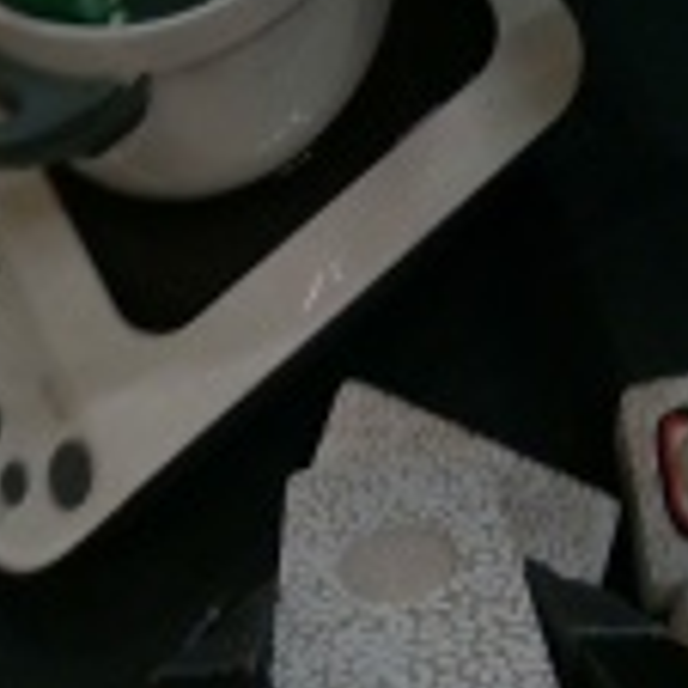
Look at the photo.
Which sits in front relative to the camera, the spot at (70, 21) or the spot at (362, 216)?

the spot at (70, 21)

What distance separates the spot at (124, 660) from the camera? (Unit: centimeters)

23.9 cm

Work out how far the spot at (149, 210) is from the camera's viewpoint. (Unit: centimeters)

25.0 cm

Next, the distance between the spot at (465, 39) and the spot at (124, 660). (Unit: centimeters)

14.9 cm

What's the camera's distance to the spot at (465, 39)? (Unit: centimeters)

25.8 cm

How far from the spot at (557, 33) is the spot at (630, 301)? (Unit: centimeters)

5.6 cm

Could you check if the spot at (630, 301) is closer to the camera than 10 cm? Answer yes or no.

no

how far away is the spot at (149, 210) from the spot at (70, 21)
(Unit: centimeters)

5.4 cm

